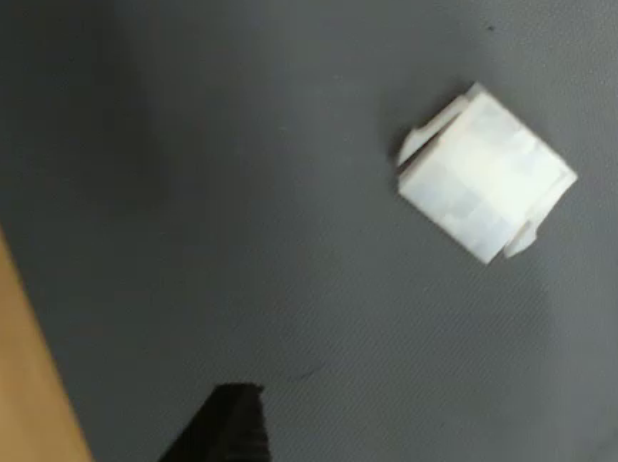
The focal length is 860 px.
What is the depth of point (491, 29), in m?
0.166
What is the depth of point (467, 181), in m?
0.161
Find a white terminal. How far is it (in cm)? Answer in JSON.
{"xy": [485, 173], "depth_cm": 16.1}
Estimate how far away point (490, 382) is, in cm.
18.5
